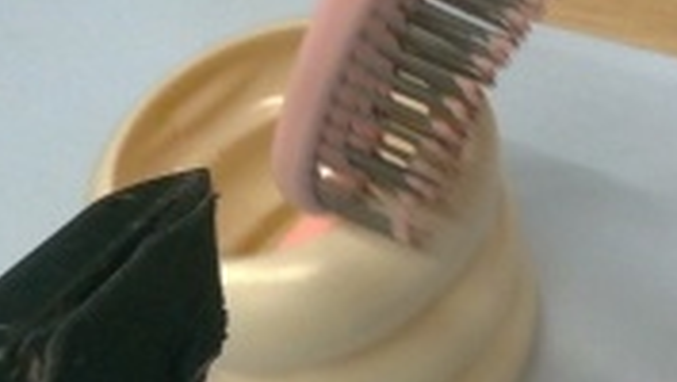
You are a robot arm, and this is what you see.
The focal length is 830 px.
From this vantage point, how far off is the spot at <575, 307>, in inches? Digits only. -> 10.0
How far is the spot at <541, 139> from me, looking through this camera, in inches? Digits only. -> 11.9
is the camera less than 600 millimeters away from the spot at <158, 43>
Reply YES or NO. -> YES
